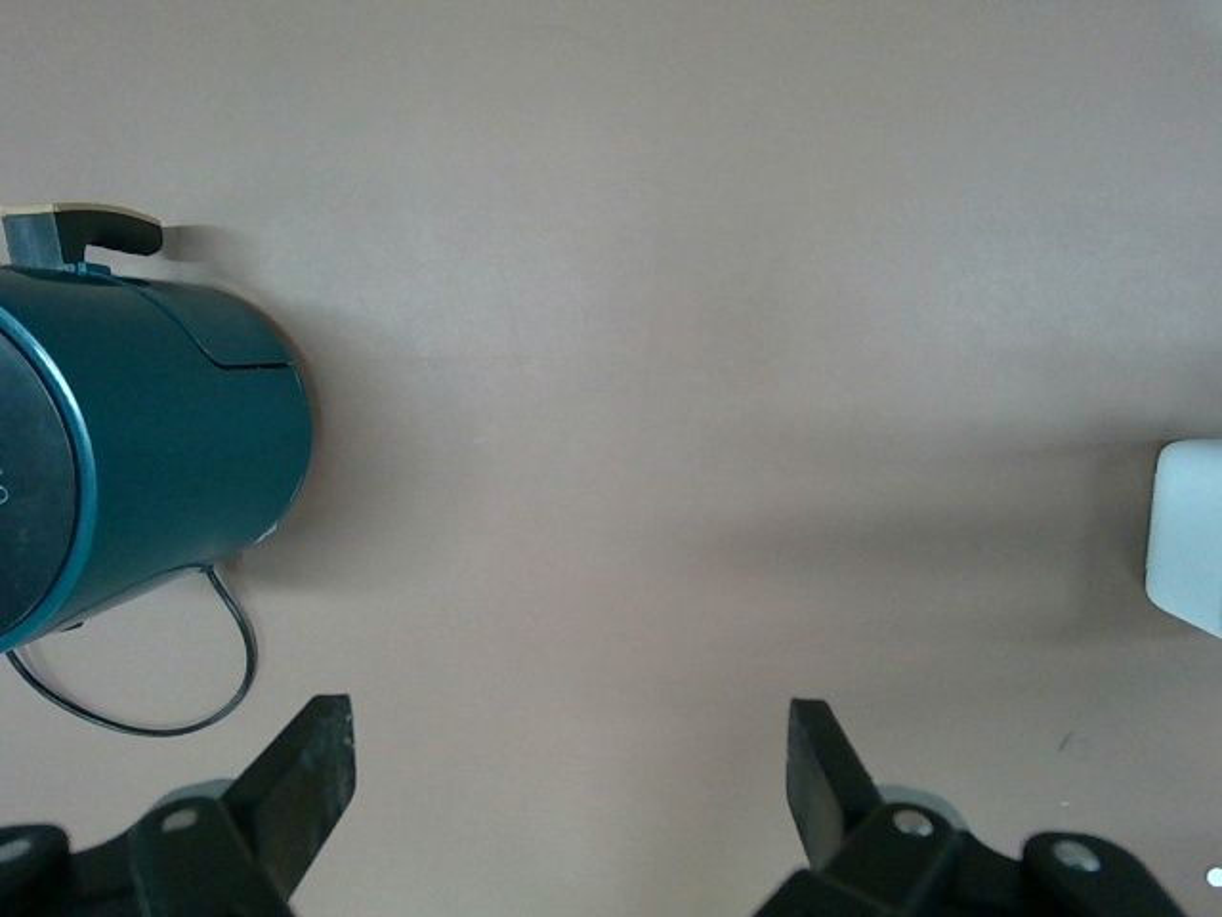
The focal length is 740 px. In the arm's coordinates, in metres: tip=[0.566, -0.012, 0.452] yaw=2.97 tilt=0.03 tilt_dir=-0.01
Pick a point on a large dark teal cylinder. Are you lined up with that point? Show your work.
Large dark teal cylinder: pixel (155, 409)
Where the gripper would land: (622, 489)
Offset right in the image ≈ -0.262 m
Offset up in the image ≈ 0.075 m
Image right, in the arm's axes = (cos(yaw), sin(yaw)) = (cos(2.97), sin(2.97)) = (-0.985, 0.171)
Image up, in the arm's axes = (-sin(yaw), cos(yaw)) = (-0.171, -0.985)
Move = offset right · image right + offset up · image up = -0.262 · (-0.985, 0.171) + 0.075 · (-0.171, -0.985) = (0.245, -0.119) m
New position = tip + move = (0.566, -0.012) + (0.245, -0.119) = (0.811, -0.131) m
Distance to move = √(0.245² + (-0.119)²) = 0.272 m
Lined up (within 0.02 m)? 0.272 ≥ 0.02, so no
